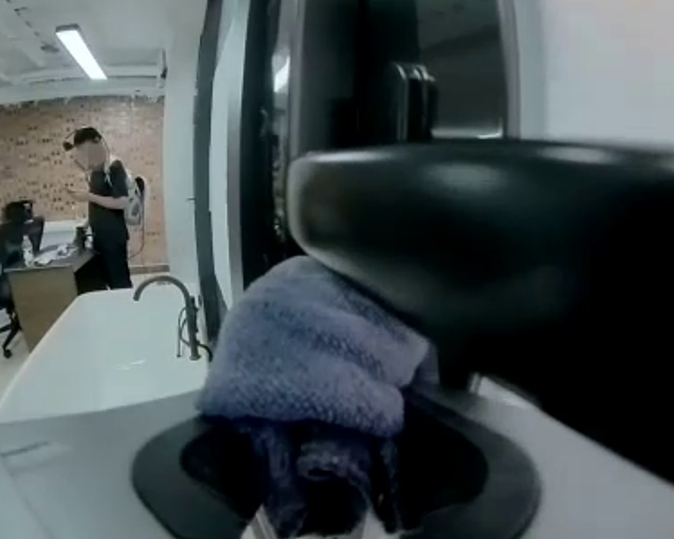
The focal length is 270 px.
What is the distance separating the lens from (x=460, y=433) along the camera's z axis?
67 mm

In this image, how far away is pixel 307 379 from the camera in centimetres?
7.4

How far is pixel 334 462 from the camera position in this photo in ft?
0.229

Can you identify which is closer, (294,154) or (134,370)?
(294,154)

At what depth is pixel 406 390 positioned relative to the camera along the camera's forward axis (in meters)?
0.093

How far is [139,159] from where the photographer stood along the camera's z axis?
9.673 feet

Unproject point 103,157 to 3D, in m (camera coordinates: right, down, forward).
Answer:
(-1.784, -0.812, 1.565)

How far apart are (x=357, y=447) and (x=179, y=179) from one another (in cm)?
280.5

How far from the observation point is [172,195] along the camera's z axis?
7.524 ft

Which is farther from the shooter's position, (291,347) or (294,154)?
(294,154)

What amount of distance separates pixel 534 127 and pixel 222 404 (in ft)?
0.415

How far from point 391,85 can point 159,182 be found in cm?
399.6

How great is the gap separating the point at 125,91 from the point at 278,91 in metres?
4.226

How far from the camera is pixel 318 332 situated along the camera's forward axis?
0.081 meters

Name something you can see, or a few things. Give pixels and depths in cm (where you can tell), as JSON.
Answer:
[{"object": "cloth", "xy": [310, 354], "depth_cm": 7.9}, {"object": "handle", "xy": [608, 282]}]

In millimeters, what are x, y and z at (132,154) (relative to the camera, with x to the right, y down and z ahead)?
(-2734, -1483, 2885)

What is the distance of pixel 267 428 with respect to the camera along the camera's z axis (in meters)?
0.073

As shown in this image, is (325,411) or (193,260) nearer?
(325,411)
